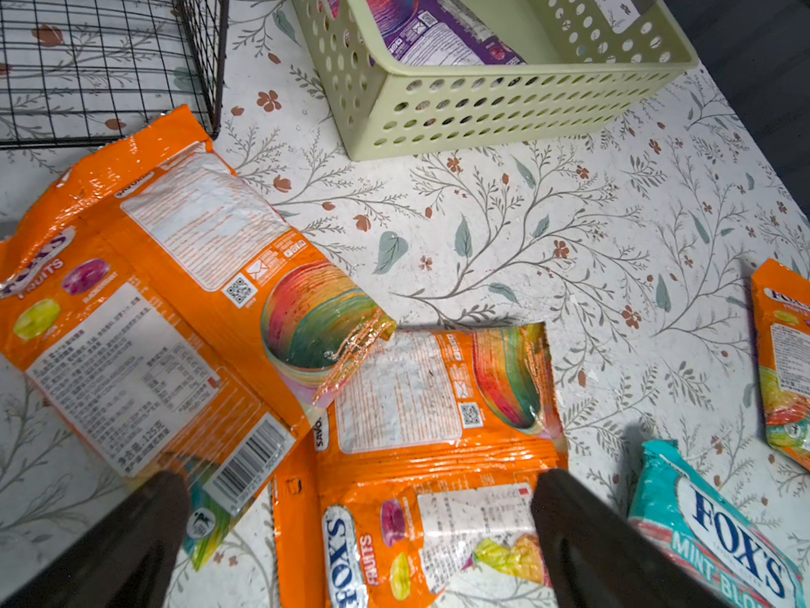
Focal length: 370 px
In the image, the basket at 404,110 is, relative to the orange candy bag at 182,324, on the right.
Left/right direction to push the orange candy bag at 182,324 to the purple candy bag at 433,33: right.
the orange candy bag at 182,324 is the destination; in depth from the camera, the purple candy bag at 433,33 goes closer
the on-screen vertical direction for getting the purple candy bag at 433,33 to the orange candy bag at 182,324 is down
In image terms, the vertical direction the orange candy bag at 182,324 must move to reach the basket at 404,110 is up.
